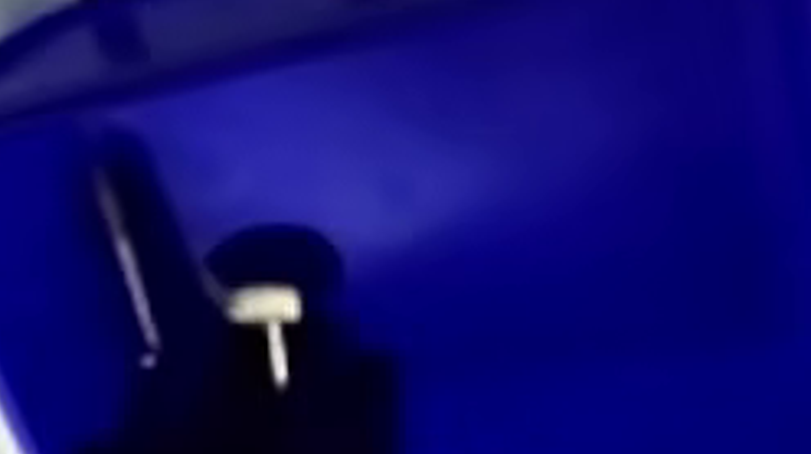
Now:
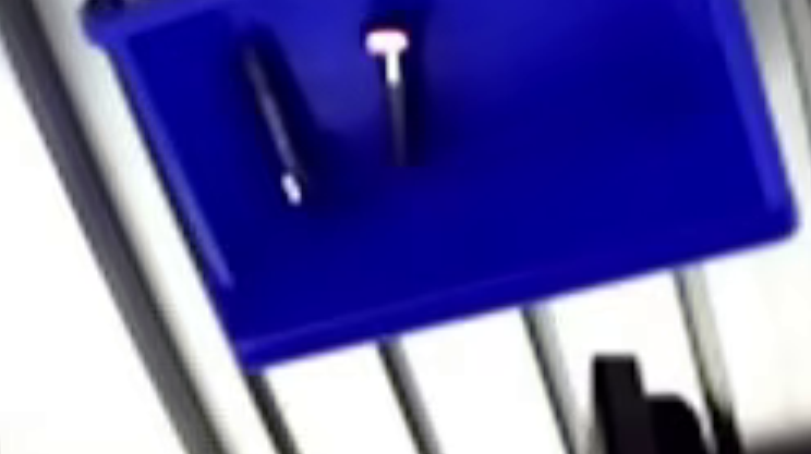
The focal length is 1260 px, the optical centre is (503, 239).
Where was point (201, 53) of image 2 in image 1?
[26, 170]
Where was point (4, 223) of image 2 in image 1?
out of view
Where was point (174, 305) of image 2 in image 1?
out of view
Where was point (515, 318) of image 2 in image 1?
out of view
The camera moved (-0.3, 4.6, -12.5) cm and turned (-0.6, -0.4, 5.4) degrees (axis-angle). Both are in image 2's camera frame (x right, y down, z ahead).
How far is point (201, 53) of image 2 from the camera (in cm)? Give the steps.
In image 1: (26, 170)
Lens distortion: too large to triangulate
Depth by eye ~ 35.0 cm
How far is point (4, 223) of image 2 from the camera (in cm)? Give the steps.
In image 1: out of view, so can't triangulate
Depth by eye ~ 38.5 cm
